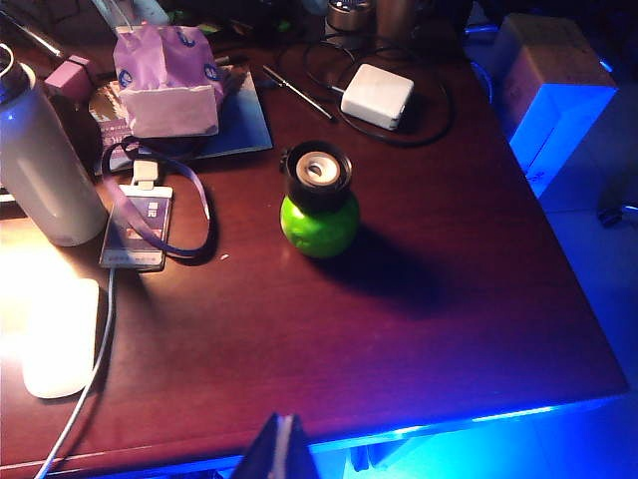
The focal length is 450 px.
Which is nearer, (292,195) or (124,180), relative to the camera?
(292,195)

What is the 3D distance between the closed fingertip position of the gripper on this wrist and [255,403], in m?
0.332

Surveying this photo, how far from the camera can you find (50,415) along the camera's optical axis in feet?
1.261

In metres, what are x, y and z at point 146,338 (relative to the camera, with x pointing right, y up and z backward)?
(-0.171, -0.092, -0.427)

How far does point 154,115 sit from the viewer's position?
19.81 inches

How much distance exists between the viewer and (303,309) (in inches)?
17.93

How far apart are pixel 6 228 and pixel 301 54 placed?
1.459 ft

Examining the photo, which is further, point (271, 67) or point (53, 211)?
point (271, 67)

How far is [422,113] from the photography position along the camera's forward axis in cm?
62.6

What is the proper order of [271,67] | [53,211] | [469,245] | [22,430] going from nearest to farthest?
1. [22,430]
2. [53,211]
3. [469,245]
4. [271,67]

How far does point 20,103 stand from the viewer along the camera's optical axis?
0.336 m

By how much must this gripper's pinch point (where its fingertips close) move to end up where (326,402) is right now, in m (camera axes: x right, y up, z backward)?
(0.008, -0.108, -0.314)

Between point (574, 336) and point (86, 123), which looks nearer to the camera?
point (574, 336)

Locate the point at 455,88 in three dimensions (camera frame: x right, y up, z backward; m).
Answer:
(0.185, 0.221, -0.660)

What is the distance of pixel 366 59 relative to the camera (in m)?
0.678

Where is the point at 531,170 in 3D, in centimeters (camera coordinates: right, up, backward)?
(34.8, 12.0, -77.5)

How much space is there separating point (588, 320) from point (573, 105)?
0.352 metres

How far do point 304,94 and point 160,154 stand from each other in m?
0.212

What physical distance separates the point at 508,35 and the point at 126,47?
0.560m

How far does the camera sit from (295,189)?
408 millimetres

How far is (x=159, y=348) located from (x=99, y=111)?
32.5 cm

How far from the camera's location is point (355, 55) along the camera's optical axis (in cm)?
67.8

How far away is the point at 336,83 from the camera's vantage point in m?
0.646

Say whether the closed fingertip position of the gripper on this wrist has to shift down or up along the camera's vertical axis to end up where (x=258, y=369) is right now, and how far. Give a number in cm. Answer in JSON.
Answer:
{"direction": "down", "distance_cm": 8.2}

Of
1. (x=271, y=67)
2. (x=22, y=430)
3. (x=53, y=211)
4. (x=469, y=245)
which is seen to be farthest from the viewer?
(x=271, y=67)

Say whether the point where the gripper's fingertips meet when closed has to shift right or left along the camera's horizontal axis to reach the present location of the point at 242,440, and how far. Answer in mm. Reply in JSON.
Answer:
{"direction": "left", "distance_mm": 63}
